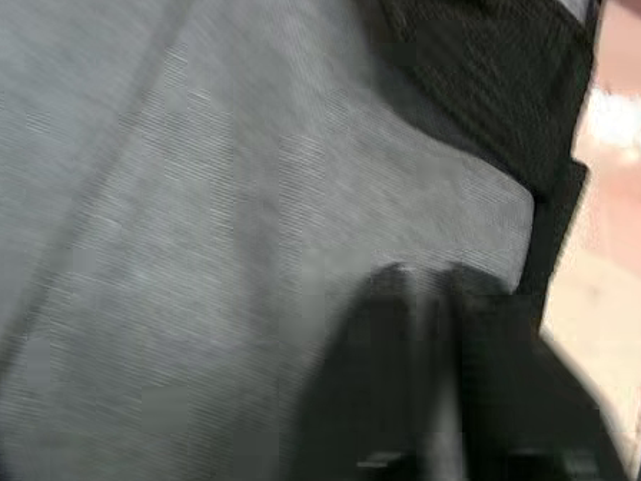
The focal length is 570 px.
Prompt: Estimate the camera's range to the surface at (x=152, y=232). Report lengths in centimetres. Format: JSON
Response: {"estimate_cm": 10}

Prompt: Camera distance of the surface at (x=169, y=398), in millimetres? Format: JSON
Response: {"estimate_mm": 93}

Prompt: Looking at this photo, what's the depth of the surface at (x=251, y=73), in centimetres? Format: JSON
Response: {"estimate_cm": 11}

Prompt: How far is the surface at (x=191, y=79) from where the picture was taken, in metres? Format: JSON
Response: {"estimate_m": 0.11}

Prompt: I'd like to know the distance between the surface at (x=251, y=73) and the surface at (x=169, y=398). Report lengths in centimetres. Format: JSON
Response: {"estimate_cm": 6}

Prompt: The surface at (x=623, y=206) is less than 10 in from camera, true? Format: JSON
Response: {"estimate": true}

